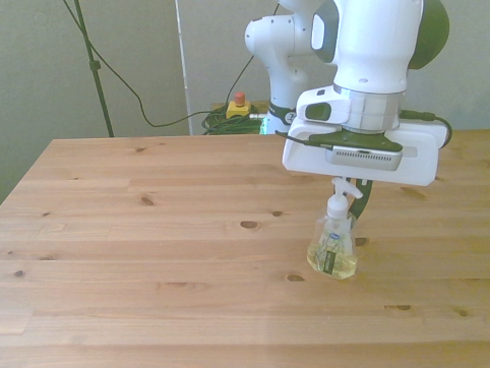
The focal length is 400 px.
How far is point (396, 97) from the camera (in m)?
0.466
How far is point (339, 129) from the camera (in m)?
0.511
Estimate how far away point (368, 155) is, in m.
0.517
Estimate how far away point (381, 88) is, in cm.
45.6
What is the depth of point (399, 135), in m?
0.496
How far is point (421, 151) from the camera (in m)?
0.498
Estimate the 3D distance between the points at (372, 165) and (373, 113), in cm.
8.3
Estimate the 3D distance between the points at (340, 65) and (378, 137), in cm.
10.3
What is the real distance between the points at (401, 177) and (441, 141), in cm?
6.5
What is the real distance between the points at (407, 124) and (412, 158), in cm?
4.3
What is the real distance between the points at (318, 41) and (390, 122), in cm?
14.0
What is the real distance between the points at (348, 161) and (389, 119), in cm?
7.9
